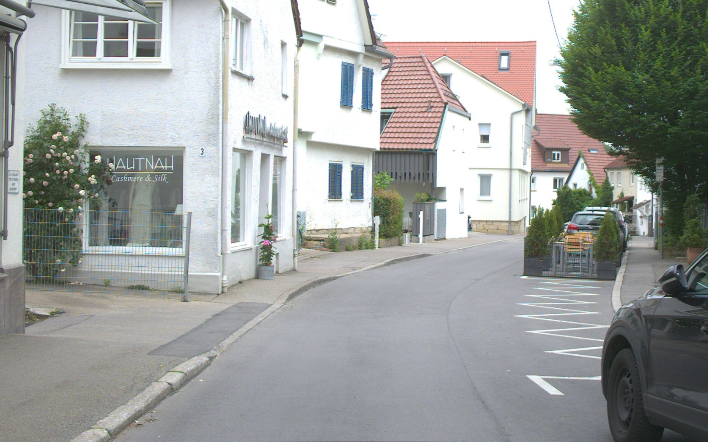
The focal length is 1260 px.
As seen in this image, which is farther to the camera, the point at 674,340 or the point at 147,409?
the point at 147,409

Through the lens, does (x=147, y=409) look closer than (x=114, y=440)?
No

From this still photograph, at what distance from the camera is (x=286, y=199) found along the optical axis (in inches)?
1031

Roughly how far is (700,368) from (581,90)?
102ft

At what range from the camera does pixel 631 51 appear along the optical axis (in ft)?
115

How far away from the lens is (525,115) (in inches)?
2842

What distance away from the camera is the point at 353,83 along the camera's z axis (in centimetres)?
3740

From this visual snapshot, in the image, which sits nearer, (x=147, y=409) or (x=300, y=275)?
(x=147, y=409)

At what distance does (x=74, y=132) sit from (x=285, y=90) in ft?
17.5

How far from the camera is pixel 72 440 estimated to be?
26.1 feet

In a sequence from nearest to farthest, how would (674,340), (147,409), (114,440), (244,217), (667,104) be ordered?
(674,340) < (114,440) < (147,409) < (244,217) < (667,104)

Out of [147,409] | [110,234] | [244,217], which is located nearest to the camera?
[147,409]

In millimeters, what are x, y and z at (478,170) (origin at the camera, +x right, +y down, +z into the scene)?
(5978, -2149, 59672)

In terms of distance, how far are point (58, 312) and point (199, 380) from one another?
20.9 ft

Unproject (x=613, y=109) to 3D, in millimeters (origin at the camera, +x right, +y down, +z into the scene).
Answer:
(7165, -2920, 34609)

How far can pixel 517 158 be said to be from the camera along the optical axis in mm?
72328

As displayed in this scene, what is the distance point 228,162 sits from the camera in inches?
785

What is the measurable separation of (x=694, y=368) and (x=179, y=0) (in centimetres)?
1435

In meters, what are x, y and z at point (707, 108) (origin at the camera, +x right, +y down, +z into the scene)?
(9.46, -2.87, 33.62)

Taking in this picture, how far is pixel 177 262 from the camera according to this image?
20.1 meters

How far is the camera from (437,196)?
5125 centimetres

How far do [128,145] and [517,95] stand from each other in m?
54.1

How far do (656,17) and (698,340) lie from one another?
94.5 ft
